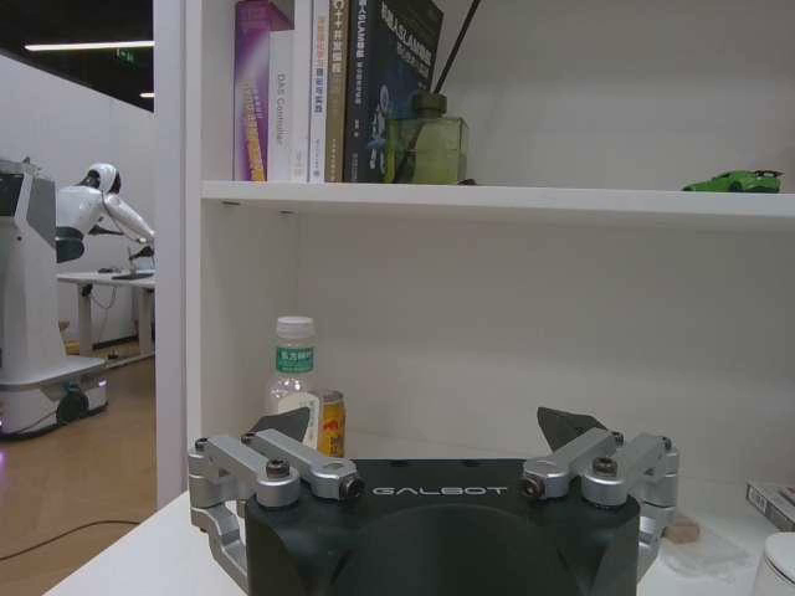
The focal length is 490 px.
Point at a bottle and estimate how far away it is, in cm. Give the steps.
Position in the image: (426, 145)
Edges: (387, 136), (468, 139)
Size in the image = √((468 − 387)² + (139 − 136)²) = 81 px
Physical size ≈ 9.4 cm
Distance = focal length × physical size / size in the image = 490 × 9.4 / 81 = 56.9 cm
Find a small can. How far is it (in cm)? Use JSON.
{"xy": [332, 441], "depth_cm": 60.7}
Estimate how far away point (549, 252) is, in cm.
66.0
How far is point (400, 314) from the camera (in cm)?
72.0
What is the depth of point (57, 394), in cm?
251.6
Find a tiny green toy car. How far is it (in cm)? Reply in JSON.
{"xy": [740, 180], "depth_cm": 41.7}
